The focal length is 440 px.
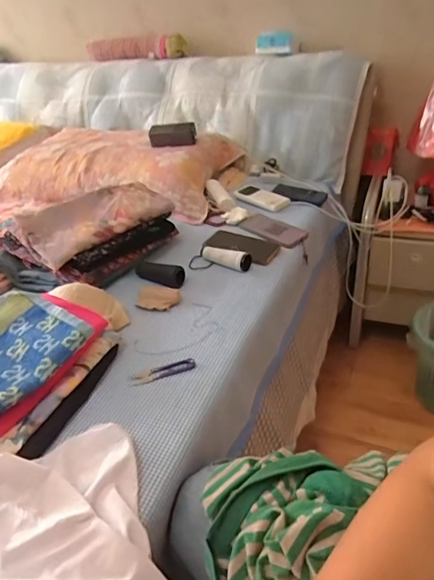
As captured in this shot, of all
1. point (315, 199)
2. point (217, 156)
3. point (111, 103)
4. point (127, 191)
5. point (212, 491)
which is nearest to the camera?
point (212, 491)

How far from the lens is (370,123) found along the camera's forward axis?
135.9cm

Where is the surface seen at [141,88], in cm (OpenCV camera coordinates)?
(-25.0, -66.8, 145.7)

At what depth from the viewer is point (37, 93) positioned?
165.5 centimetres

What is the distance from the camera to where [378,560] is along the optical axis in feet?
0.985

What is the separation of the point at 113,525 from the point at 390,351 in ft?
3.601

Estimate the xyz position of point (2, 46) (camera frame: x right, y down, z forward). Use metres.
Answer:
(-0.946, -1.068, 1.929)

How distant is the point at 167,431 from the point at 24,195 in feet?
3.177

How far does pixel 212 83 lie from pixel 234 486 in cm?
125.3

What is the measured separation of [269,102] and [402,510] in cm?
123.2

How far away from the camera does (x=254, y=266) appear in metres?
0.909

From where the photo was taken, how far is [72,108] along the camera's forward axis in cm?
158.0

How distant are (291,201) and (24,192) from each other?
766 mm

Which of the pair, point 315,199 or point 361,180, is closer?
point 315,199

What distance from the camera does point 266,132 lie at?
1315 mm

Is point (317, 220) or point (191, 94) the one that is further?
point (191, 94)

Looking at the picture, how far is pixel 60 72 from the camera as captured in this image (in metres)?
1.587

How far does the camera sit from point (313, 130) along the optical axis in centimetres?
129.4

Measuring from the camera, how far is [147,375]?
0.672 metres

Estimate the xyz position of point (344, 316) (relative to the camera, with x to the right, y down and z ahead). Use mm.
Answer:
(393, 83, 1354)

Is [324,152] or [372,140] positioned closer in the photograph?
[324,152]

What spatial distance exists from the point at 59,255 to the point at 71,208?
5.94 inches

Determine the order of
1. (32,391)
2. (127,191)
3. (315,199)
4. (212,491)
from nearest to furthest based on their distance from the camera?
(212,491)
(32,391)
(127,191)
(315,199)
